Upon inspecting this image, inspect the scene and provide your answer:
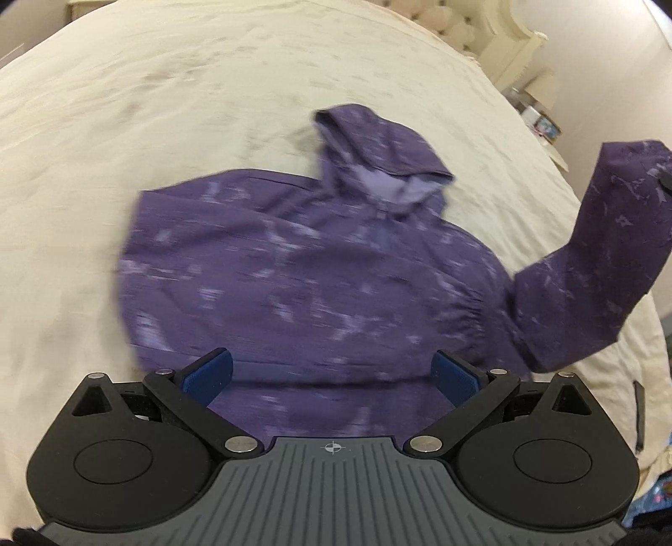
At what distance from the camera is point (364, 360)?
271 millimetres

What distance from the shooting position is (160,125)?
309 millimetres

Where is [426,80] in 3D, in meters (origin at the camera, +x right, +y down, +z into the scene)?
(0.259, -0.581, 0.729)

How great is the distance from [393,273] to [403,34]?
112.1cm

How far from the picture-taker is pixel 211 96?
368 mm

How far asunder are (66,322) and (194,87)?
37.4 cm

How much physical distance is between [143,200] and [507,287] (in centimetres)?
45.2

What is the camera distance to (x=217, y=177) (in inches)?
11.77

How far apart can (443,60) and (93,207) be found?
1.25 m

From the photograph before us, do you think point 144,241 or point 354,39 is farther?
point 354,39

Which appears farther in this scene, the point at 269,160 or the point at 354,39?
the point at 354,39

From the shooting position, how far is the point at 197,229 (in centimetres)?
25.3

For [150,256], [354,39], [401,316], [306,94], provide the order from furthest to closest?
1. [354,39]
2. [306,94]
3. [401,316]
4. [150,256]

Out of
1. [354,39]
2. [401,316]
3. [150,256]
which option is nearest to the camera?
[150,256]

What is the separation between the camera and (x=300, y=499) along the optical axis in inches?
1.92

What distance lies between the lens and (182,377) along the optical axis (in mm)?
94

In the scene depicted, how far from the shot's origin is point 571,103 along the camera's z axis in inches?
48.18

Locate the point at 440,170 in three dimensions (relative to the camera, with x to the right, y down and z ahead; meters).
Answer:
(0.156, -0.171, 0.426)

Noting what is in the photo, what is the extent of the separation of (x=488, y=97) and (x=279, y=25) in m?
0.81

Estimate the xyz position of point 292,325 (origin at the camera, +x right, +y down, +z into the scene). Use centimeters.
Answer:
(-3.5, 3.3, 25.9)

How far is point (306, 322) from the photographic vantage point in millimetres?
266

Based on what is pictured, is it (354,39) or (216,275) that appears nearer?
(216,275)

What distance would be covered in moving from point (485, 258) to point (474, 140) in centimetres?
38.1
